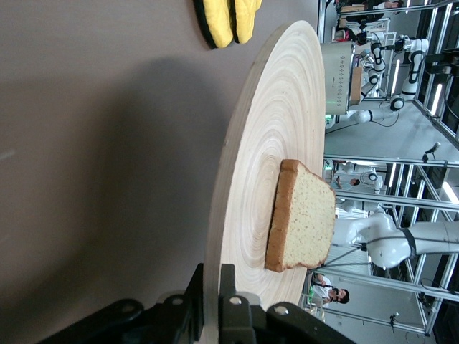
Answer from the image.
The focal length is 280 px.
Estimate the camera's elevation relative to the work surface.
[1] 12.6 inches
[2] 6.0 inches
2
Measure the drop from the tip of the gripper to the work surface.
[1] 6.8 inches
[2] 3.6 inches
2
